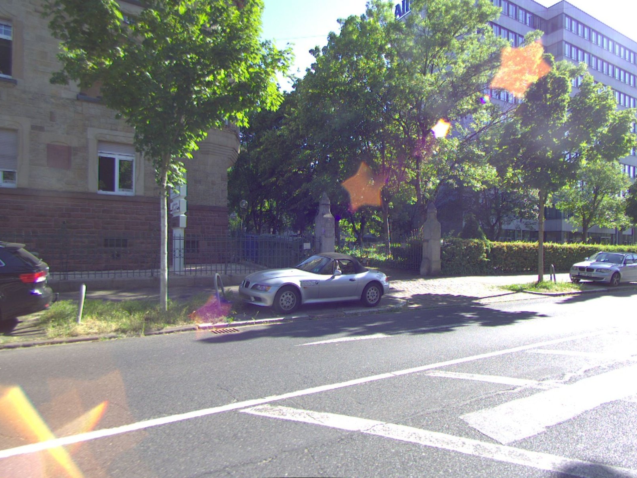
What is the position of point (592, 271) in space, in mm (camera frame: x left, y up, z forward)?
(-11751, -1325, 17185)

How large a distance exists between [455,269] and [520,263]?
18.6 ft

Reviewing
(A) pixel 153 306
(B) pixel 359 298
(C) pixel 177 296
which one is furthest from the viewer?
(B) pixel 359 298

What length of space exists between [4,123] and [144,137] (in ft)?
28.5

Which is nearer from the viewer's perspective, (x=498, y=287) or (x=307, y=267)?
(x=307, y=267)

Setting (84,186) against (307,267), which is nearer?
(307,267)

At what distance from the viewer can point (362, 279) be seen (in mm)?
9881

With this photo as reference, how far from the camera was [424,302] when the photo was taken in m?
10.8

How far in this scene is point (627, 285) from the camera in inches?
681

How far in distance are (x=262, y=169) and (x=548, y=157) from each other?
22011mm

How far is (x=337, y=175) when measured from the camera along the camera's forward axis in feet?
87.5

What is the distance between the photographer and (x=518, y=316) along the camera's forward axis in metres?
8.75

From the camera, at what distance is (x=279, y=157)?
93.2 ft

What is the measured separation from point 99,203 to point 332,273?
10013 mm

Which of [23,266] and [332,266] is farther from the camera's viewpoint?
[332,266]

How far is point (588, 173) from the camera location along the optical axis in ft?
137

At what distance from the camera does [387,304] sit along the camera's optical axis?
10.1m

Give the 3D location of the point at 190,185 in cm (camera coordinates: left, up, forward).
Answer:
(597, 240, 1816)

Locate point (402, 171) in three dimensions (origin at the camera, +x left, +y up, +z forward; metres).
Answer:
(-6.03, 4.64, 28.42)

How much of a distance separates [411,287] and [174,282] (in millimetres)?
7706

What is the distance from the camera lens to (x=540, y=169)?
14.5m

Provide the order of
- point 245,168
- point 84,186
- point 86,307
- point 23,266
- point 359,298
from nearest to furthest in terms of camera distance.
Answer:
point 23,266 → point 86,307 → point 359,298 → point 84,186 → point 245,168

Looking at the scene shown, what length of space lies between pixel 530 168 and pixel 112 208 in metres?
15.7
